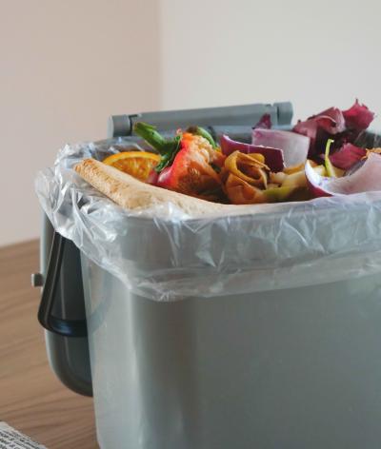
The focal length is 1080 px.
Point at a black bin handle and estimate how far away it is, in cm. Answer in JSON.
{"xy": [50, 296], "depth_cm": 139.1}
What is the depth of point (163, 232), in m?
1.106
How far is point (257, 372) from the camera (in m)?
1.206
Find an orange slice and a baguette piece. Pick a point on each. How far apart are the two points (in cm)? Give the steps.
Orange slice: at (133, 163), depth ≈ 141.5 cm
Baguette piece: at (141, 191), depth ≈ 116.2 cm
Gap in the image plane ≈ 5.0 cm
Depth gap = 141.5 − 116.2 = 25.3 cm
Total distance = √(gap in the image plane² + depth gap²) = √(5.0² + 25.3²) = 25.8 cm
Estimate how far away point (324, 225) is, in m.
1.147
